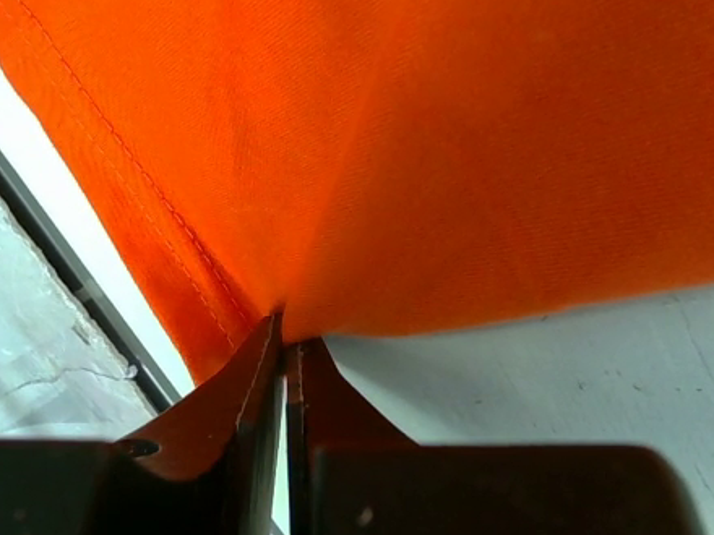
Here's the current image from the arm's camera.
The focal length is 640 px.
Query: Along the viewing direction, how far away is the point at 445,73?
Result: 0.089 meters
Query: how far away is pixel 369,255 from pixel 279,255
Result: 0.025 meters
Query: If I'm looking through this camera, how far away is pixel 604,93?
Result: 0.080 meters
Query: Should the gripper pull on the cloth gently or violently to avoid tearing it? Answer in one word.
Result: Gently
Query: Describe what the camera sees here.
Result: A large piece of bright orange cloth fills most of the upper part of the view, with its lower part between the dark tips of a gripper. Beneath it is a pale, scuffed surface, and at the left there is a white strip, a dark grey bar and a light, cracked-looking area.
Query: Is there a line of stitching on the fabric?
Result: Yes, stitching runs along the fabric near its edge.
